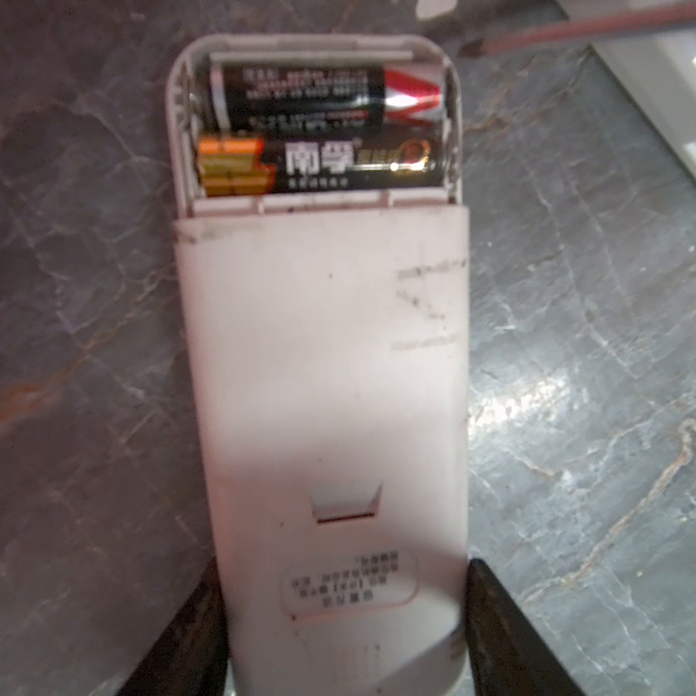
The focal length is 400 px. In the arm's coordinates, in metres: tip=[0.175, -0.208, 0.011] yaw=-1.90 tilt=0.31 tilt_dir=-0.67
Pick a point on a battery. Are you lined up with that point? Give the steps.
Battery: at (265, 98)
Going straight down, the gripper lands at: (342, 588)
Error right in the image ≈ -0.015 m
Error up in the image ≈ 0.095 m
Image right, in the arm's axes = (cos(yaw), sin(yaw)) = (cos(-1.90), sin(-1.90)) = (-0.323, -0.946)
Image up, in the arm's axes = (-sin(yaw), cos(yaw)) = (0.946, -0.323)
Move = error right · image right + error up · image up = -0.015 · (-0.323, -0.946) + 0.095 · (0.946, -0.323) = (0.095, -0.016) m
New position = tip + move = (0.175, -0.208) + (0.095, -0.016) = (0.270, -0.224) m
Distance to move = √(0.095² + (-0.016)²) = 0.096 m
Lined up (within 0.02 m)? 0.096 ≥ 0.02, so no
